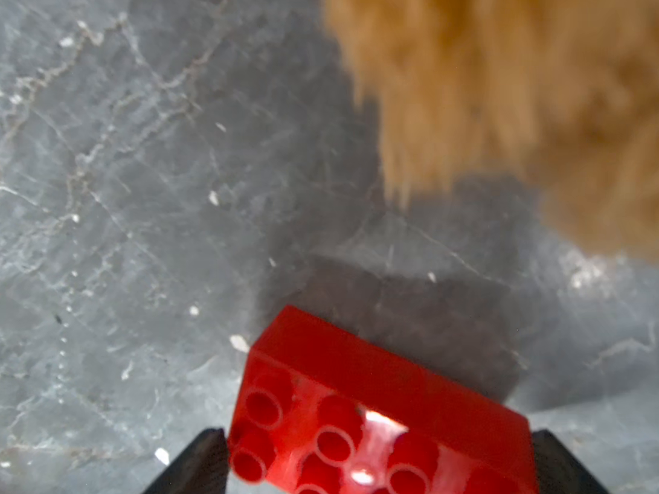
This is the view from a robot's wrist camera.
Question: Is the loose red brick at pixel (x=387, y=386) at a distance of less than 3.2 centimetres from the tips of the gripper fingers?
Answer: Yes

